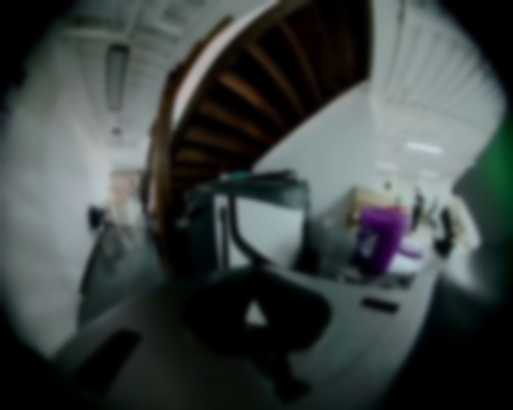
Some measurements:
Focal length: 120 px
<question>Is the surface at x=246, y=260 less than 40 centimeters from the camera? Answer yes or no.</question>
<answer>No.</answer>
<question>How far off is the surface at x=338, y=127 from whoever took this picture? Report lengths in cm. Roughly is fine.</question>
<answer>Approximately 115 centimeters.</answer>
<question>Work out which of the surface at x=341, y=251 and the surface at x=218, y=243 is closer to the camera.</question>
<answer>The surface at x=341, y=251.</answer>
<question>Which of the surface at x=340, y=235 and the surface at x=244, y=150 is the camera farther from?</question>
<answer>The surface at x=244, y=150.</answer>
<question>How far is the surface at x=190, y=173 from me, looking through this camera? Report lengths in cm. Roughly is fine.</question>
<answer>Approximately 138 centimeters.</answer>
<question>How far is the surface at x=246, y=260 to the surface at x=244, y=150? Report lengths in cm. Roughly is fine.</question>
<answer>Approximately 136 centimeters.</answer>
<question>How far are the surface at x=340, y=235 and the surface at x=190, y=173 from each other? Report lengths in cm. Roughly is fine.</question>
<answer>Approximately 159 centimeters.</answer>
